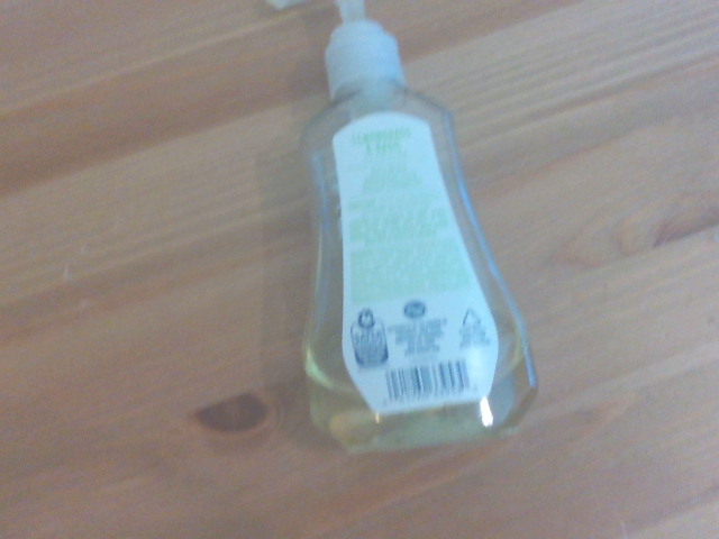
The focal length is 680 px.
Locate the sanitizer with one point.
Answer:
(406, 264)

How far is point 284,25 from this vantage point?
268mm

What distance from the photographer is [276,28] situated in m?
0.267

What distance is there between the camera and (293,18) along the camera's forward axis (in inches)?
10.56
